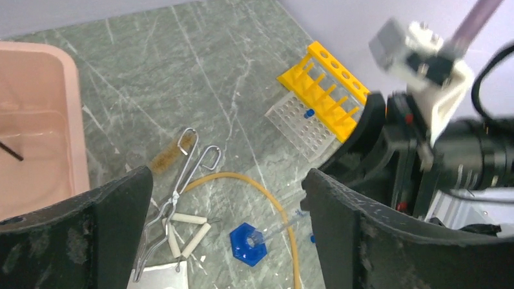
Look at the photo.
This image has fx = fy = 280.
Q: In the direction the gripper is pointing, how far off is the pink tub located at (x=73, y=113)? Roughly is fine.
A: about 11 centimeters
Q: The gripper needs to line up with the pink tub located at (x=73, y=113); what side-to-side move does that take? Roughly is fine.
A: left by 15 centimeters
